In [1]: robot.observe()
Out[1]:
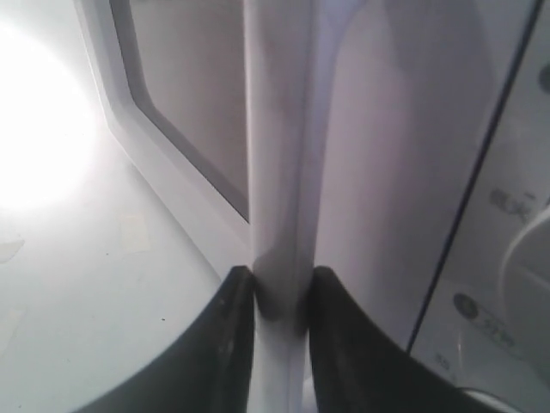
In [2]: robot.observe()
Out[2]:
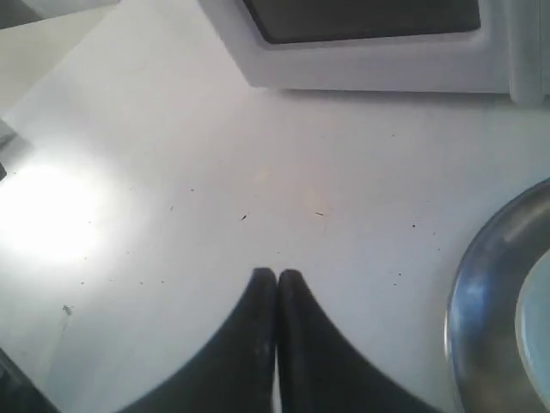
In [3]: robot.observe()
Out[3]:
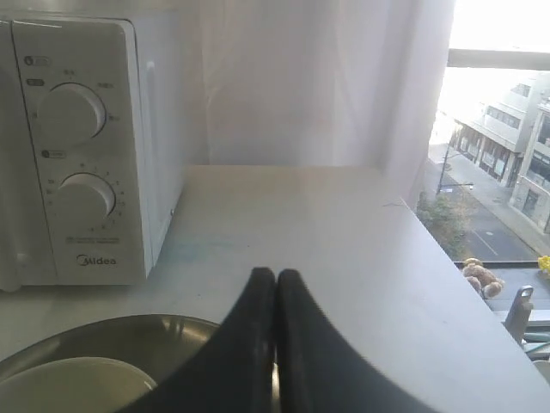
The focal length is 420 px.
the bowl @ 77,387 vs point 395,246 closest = bowl @ 77,387
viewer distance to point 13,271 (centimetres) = 38.6
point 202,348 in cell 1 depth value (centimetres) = 7.6
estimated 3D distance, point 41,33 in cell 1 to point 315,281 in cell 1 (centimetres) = 41.6
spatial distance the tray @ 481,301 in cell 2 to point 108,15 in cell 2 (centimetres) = 108.3
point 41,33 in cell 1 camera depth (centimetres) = 40.7
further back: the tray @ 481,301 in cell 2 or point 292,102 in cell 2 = point 292,102 in cell 2
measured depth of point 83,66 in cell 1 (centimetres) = 39.9
